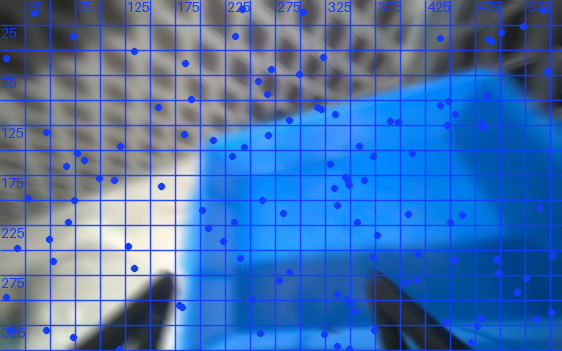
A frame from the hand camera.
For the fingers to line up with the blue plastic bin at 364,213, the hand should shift 133 mm right.
